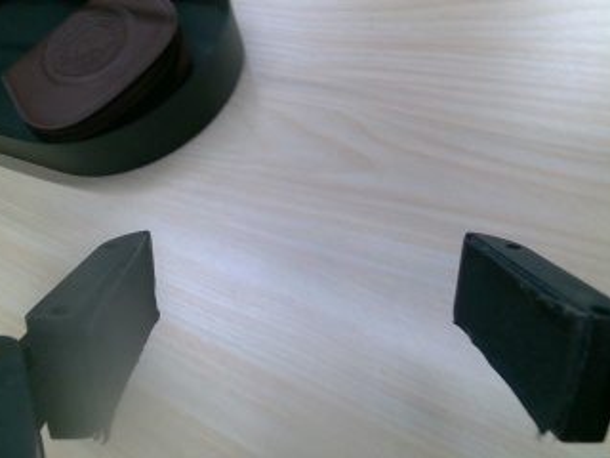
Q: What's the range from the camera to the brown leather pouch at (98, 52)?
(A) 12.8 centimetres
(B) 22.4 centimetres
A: (B) 22.4 centimetres
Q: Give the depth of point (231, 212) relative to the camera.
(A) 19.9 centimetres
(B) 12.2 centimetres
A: (A) 19.9 centimetres
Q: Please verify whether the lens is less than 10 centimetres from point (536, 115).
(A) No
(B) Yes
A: (A) No
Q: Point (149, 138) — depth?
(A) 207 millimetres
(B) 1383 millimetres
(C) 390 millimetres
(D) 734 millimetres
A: (A) 207 millimetres
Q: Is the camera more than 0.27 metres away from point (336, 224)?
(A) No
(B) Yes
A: (A) No
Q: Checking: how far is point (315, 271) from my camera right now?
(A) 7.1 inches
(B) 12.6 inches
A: (A) 7.1 inches
